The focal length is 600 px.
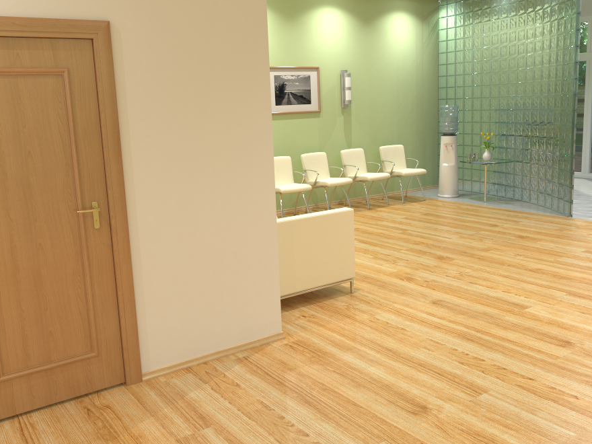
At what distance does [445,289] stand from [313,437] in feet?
8.35

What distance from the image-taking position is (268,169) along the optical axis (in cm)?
399

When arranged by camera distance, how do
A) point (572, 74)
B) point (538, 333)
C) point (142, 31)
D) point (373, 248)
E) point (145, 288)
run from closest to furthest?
point (142, 31)
point (145, 288)
point (538, 333)
point (373, 248)
point (572, 74)

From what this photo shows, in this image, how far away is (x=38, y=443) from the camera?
303 centimetres

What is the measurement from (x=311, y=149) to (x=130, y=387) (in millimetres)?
6137

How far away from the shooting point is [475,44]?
9.78m

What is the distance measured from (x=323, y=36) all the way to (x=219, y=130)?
5847 millimetres

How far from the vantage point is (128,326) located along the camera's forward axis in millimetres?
3555

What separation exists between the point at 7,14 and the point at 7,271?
1317 mm

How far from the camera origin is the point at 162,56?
11.4ft

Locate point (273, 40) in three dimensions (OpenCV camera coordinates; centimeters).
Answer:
(-33, -263, 857)

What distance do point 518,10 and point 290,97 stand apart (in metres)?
3.66

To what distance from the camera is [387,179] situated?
972cm

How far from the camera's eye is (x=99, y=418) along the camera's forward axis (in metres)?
3.25

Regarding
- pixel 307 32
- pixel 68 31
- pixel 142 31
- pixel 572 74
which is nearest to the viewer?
pixel 68 31

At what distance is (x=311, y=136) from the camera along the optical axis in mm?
9183

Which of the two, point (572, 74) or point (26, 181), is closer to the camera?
point (26, 181)

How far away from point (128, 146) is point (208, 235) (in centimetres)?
76

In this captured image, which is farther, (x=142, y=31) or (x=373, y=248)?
(x=373, y=248)

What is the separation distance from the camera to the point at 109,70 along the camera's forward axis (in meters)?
3.28

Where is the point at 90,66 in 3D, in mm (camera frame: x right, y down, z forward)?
(-1125, -849, 3249)

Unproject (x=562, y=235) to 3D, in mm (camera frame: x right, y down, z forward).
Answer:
(3108, 152, 6957)

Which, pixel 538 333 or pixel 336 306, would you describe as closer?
pixel 538 333
